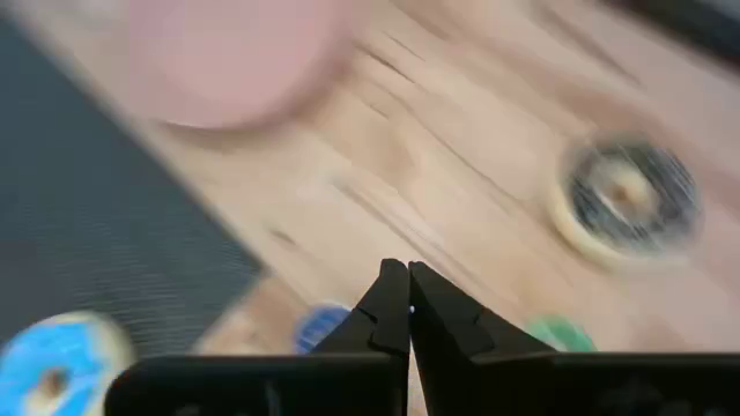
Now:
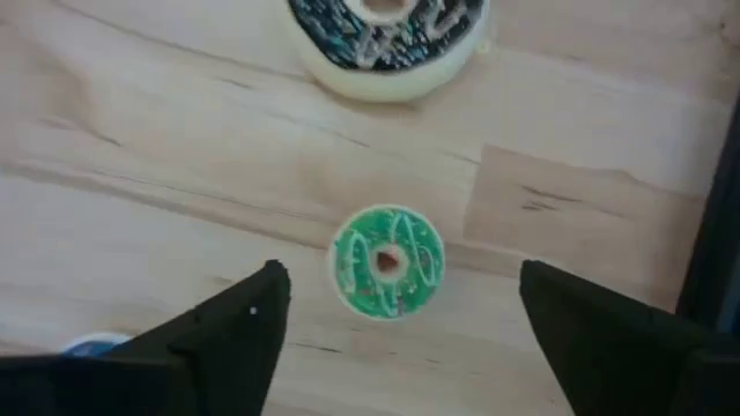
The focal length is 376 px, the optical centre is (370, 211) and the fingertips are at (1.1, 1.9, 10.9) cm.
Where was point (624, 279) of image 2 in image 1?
out of view
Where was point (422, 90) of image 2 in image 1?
[619, 259]
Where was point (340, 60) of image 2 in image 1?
[582, 219]
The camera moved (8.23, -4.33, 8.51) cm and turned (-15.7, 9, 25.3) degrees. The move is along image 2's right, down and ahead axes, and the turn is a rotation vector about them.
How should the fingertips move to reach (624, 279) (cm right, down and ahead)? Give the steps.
In image 1: out of view, so can't triangulate
Depth by eye ≈ 17.1 cm
Right of the camera = (x - centre x) * depth / focal length = (624 - 370) * 17.1 / 376 = 11.6 cm
Down from the camera = (y - centre y) * depth / focal length = (279 - 211) * 17.1 / 376 = 3.1 cm
From the fingertips = (right, down, depth) - fingertips = (11.6, 3.1, 17.1) - (1.1, 1.9, 10.9) = (10.5, 1.2, 6.2) cm
Between the fingers? no
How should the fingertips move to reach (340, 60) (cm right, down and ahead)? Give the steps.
In image 1: (582, 219)
Lens distortion: small
Without the rotation = (582, 219) rotated by (15.7, -9, -25.3) degrees = (483, 41)
Disparity in x = 483 - 340 = 143 px
Pixels from centre = 483 - 370 = 113 px
Depth = (focal length * move right - pixels from centre * move ahead) / disparity = (376 * 8.23 - 113 * 8.51) / 143 = (3094.48 - 961.63) / 143 = 2132.85 / 143 = 14.9 cm
Right of the camera = (x - centre x) * depth / focal length = (340 - 370) * 14.9 / 376 = -1.2 cm
Down from the camera = (y - centre y) * depth / focal length = (60 - 211) * 14.9 / 376 = -6.0 cm
From the fingertips = (right, down, depth) - fingertips = (-1.2, -6.0, 14.9) - (1.1, 1.9, 10.9) = (-2.3, -7.9, 4.0) cm
Between the fingers? no
